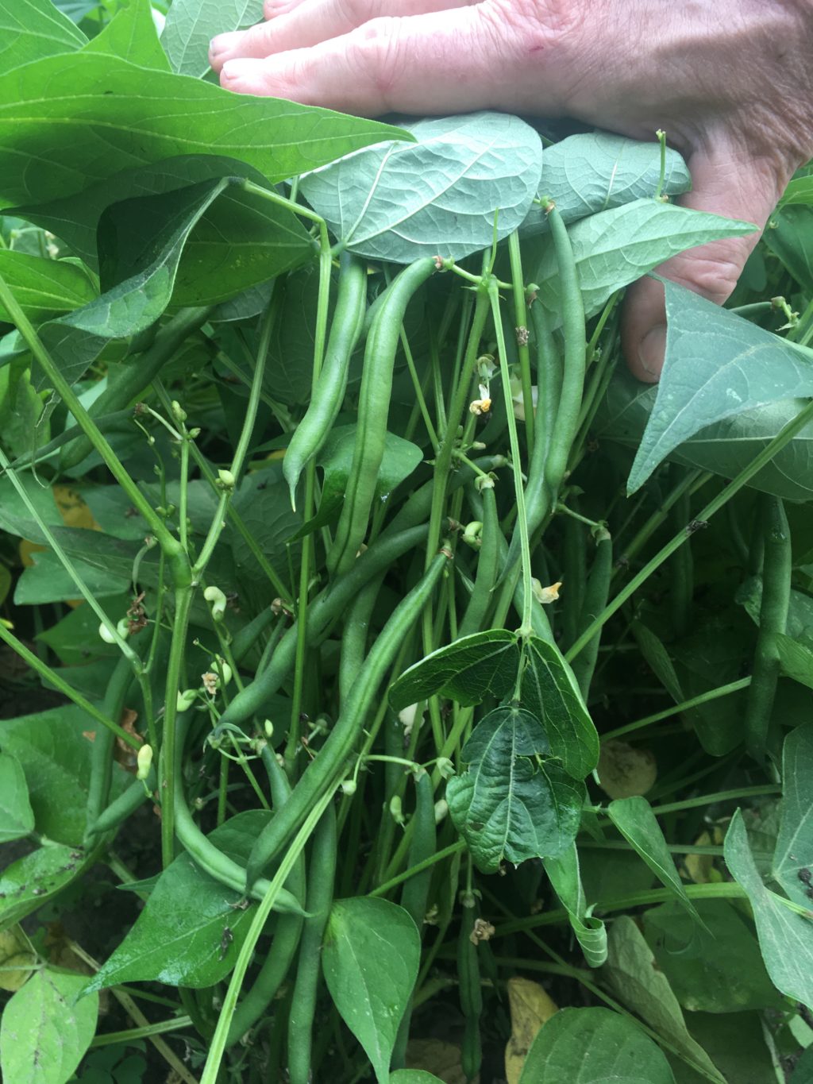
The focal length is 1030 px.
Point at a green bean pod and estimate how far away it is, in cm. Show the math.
Position in the image: (346, 724)
Endpoints: (252, 884), (447, 552)
Size in the image = √((447 − 252)² + (884 − 552)²) = 385 px
Actual size ≈ 12.0 cm
Distance from the camera = focal length × actual size ÷ size in the image = 1030 × 12.0 ÷ 385 = 32.1 cm
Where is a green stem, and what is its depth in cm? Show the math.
Position in the image: (517, 472)
Endpoints: (495, 283), (530, 634)
Size in the image = √((530 − 495)² + (634 − 283)²) = 353 px
Actual size ≈ 9.9 cm
Distance from the camera = focal length × actual size ÷ size in the image = 1030 × 9.9 ÷ 353 = 28.9 cm
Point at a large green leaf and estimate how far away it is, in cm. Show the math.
Position in the image: (213, 241)
Endpoints: (17, 208), (310, 247)
Size in the image = √((310 − 17)² + (247 − 208)²) = 296 px
Actual size ≈ 9.7 cm
Distance from the camera = focal length × actual size ÷ size in the image = 1030 × 9.7 ÷ 296 = 33.8 cm
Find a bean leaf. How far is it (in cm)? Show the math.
Position in the image: (433, 189)
Endpoints: (322, 214), (541, 160)
Size in the image = √((541 − 322)² + (214 − 160)²) = 226 px
Actual size ≈ 7.8 cm
Distance from the camera = focal length × actual size ÷ size in the image = 1030 × 7.8 ÷ 226 = 35.5 cm
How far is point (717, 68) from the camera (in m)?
0.373
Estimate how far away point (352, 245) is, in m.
0.349
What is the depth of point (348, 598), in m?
0.347
